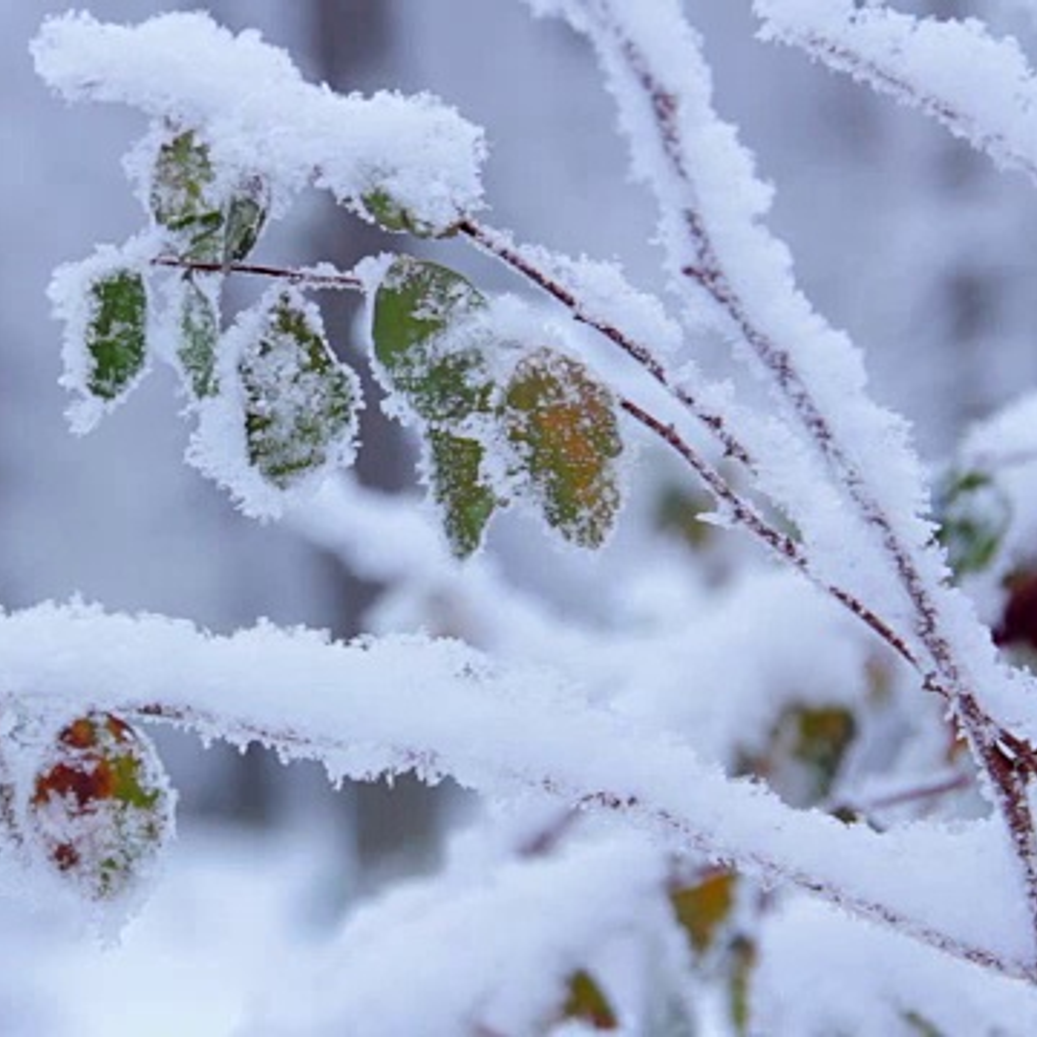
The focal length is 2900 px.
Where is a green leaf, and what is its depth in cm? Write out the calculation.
Pixel: (566, 445)
Endpoints: (537, 352), (594, 545)
Apparent size = √((594 - 537)² + (545 - 352)²) = 201 px
Actual size ≈ 2.7 cm
Distance = focal length × actual size / apparent size = 2900 × 2.7 / 201 = 39.0 cm
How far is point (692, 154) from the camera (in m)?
0.37
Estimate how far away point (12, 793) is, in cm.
39.7
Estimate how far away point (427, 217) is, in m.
0.37
